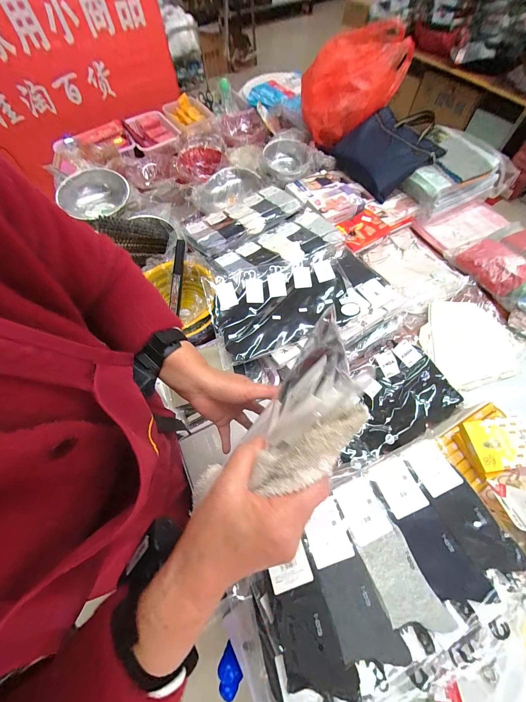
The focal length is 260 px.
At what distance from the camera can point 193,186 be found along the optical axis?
1.110 meters

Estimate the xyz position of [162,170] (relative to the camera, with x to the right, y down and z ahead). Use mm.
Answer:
(-480, -860, 1258)

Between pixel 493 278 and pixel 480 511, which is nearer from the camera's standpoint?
pixel 480 511

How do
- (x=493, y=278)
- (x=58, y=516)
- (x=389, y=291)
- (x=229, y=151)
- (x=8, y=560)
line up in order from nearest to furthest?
1. (x=8, y=560)
2. (x=58, y=516)
3. (x=389, y=291)
4. (x=493, y=278)
5. (x=229, y=151)

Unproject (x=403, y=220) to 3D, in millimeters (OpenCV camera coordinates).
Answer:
(546, -504, 1024)

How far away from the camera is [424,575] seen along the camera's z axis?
429mm

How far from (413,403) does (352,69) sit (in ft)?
4.139

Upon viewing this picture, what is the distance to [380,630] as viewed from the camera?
1.318ft

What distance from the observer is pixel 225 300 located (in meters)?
0.738

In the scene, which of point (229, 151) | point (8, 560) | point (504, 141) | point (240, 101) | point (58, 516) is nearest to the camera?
point (8, 560)

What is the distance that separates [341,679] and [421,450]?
1.229ft

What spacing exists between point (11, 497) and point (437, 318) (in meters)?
1.041

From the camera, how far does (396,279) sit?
96.7cm

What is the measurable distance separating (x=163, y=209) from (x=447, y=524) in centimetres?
121.3

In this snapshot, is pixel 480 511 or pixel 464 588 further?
pixel 480 511

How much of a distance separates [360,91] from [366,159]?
0.268m

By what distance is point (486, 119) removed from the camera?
5.771 ft

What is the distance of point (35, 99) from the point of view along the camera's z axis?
1.681 m

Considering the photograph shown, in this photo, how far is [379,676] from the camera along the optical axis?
15.00 inches

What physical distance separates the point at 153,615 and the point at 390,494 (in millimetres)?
454

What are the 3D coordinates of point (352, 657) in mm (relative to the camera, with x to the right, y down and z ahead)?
(133, 453, 391)

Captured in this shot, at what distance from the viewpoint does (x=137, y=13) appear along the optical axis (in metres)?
1.629

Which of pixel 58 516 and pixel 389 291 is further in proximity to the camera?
pixel 389 291
